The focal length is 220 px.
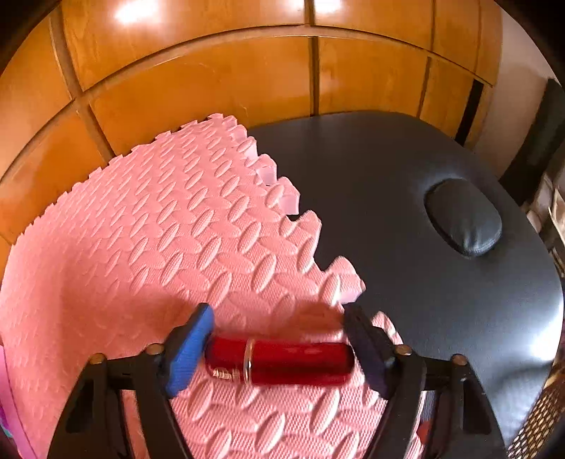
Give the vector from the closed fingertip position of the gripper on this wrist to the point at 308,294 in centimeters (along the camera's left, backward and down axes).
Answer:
(-1.8, -0.3, -0.6)

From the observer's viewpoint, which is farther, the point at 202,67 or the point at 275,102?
the point at 275,102

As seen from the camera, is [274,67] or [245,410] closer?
[245,410]

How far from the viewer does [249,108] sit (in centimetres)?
31.9

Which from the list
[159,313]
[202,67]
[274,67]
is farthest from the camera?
[274,67]

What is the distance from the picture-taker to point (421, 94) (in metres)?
0.397

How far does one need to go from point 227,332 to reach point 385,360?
0.091 metres

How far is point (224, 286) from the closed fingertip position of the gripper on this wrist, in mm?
38

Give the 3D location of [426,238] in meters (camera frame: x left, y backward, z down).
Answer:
(-0.150, -0.182, -0.007)

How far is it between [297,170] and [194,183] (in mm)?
108

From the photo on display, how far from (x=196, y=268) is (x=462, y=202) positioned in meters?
0.313

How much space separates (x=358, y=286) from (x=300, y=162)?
160 millimetres

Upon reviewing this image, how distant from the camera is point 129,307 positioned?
0.131 meters

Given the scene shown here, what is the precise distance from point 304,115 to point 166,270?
1.239 feet

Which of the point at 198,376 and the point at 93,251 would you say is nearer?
the point at 198,376

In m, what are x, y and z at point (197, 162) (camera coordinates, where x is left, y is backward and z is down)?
(0.089, -0.219, -0.092)

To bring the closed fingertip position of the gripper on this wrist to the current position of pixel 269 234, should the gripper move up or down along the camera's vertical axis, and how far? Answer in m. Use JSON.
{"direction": "up", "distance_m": 0.045}

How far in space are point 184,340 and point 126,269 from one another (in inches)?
4.45

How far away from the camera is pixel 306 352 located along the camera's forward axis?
0.091 metres

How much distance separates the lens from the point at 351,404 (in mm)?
92

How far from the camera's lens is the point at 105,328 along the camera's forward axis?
0.121 m

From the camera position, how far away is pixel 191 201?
18.4 cm

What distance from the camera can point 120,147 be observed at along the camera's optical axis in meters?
0.262

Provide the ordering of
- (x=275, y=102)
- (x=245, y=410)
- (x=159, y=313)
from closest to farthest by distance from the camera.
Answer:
1. (x=245, y=410)
2. (x=159, y=313)
3. (x=275, y=102)

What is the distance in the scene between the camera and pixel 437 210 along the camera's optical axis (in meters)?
0.201

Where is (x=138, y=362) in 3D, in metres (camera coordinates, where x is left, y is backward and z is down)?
(0.052, -0.060, 0.043)

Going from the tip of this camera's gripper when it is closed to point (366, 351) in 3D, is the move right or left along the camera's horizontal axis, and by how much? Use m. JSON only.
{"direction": "right", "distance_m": 0.036}
